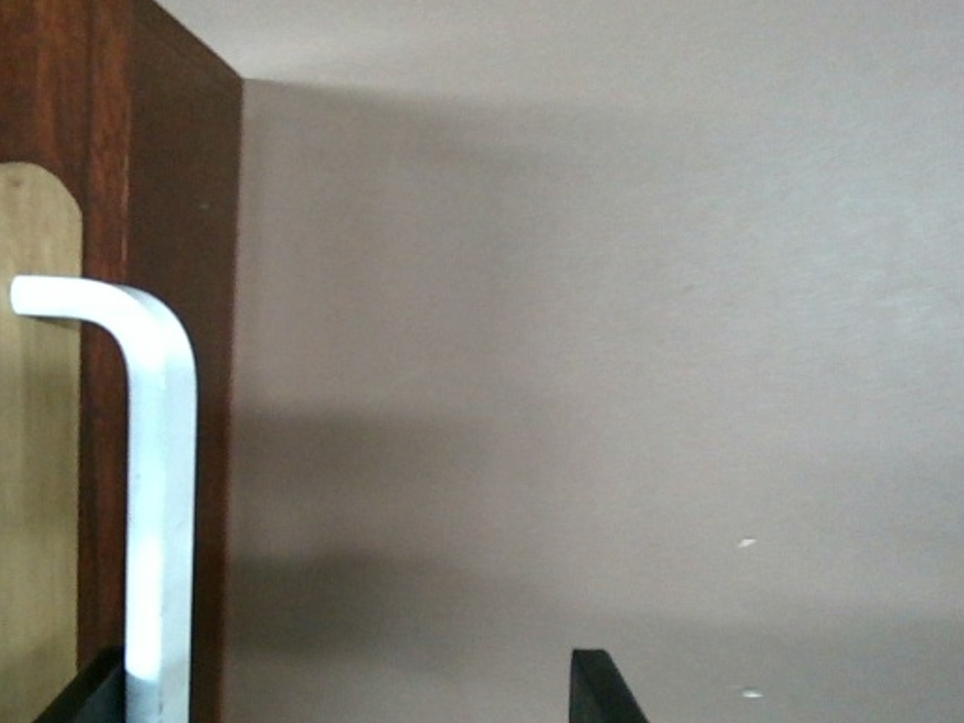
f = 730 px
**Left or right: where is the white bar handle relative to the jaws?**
left

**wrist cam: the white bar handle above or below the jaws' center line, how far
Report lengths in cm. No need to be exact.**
up 8

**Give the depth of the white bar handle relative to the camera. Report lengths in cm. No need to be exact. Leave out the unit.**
14

